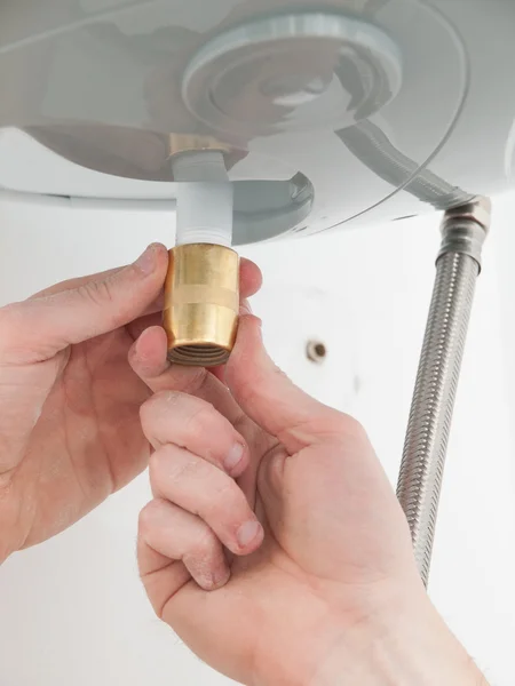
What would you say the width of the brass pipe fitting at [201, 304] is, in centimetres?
Around 2.9 cm across.

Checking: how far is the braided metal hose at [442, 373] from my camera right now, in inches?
Estimated at 22.5 in.

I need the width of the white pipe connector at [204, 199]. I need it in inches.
Probably around 0.9 in.

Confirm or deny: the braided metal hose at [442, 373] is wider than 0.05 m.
No.

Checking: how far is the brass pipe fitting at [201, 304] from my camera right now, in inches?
It's 17.7 in away.

